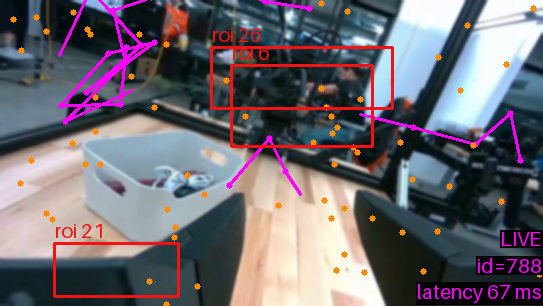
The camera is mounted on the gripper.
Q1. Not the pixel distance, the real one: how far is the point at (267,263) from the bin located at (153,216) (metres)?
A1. 0.16

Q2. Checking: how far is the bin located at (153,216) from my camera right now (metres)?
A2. 0.31

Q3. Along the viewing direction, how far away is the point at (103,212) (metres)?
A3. 0.33

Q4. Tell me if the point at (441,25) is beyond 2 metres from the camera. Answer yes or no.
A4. yes

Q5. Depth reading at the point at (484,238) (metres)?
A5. 3.07

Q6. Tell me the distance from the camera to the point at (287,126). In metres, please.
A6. 0.75

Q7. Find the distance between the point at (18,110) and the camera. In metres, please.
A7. 2.35

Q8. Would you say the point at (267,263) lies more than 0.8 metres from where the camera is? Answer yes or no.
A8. no

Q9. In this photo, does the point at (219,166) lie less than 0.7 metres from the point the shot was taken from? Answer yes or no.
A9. yes

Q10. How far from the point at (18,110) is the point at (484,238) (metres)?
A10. 4.84

